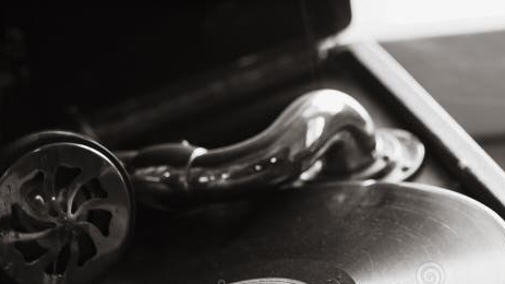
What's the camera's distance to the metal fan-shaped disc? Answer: Depth: 648mm.
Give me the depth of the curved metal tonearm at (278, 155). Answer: Depth: 699mm.
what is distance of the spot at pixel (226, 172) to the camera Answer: Roughly 699mm.
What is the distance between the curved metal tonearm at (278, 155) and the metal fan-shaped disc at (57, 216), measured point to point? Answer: My estimate is 109mm.
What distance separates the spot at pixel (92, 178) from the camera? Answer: About 655mm.
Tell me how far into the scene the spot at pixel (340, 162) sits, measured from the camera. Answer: Somewhere near 744mm.
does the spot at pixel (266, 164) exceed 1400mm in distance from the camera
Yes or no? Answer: no
